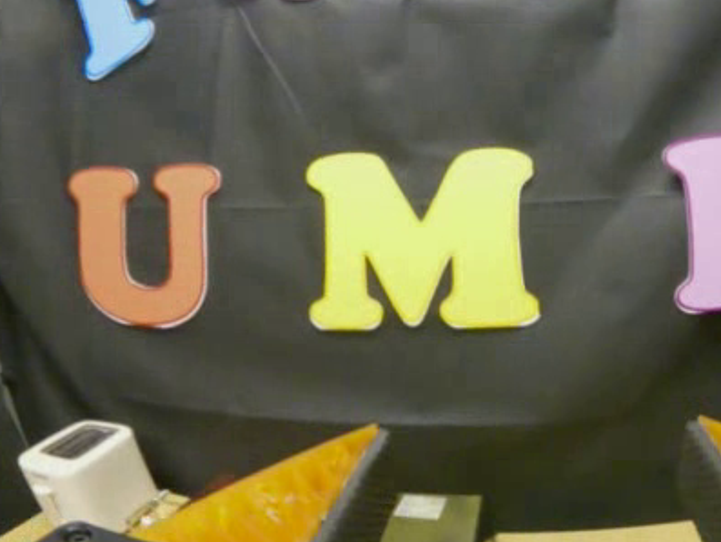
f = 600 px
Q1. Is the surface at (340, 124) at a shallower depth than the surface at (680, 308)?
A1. no

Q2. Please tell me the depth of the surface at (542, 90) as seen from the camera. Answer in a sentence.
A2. The surface at (542, 90) is at a depth of 81.8 centimetres.

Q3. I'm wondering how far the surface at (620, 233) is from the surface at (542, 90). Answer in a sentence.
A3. From the surface at (542, 90) to the surface at (620, 233) it is 28.0 centimetres.

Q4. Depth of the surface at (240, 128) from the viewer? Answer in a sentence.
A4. The surface at (240, 128) appears at a camera distance of 90.4 centimetres.

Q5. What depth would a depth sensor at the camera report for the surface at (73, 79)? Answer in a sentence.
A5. The z-distance from the camera to the surface at (73, 79) is 92.7 centimetres.

